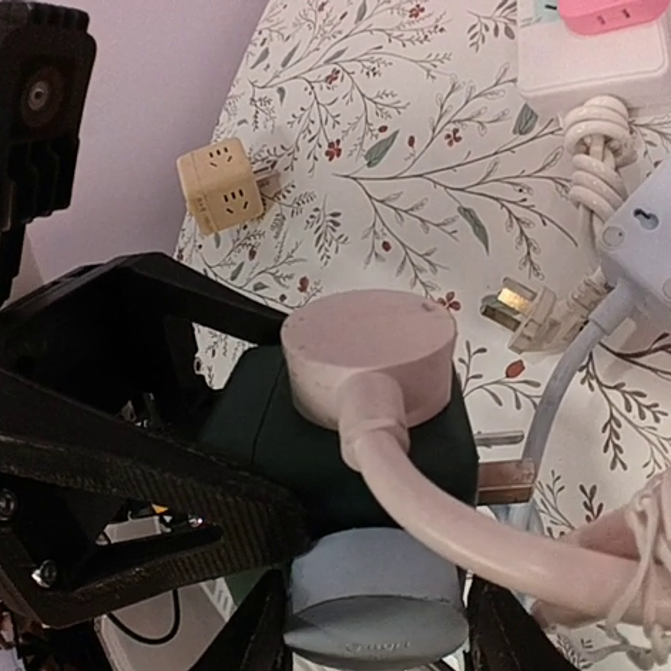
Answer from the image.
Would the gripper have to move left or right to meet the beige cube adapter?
Left, as far as I can tell.
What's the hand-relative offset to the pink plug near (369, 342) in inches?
Shift 0.1 inches left, 1.9 inches up and 0.8 inches forward.
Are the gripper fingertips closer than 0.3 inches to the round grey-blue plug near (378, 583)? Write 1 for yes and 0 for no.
0
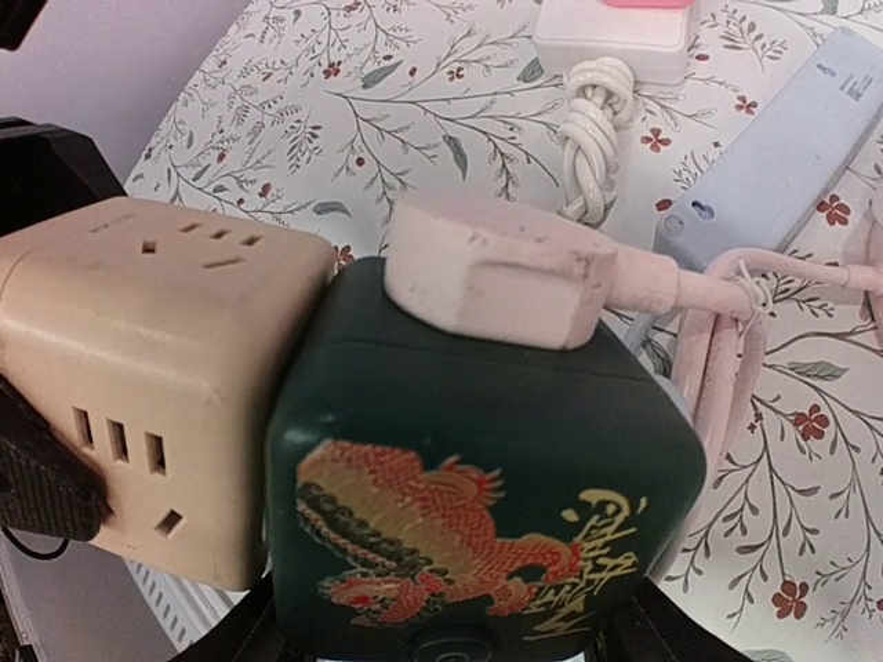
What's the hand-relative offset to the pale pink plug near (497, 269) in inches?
Shift 0.2 inches right, 2.7 inches up and 0.2 inches back.
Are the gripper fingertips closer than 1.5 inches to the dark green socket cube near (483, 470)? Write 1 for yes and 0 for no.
0
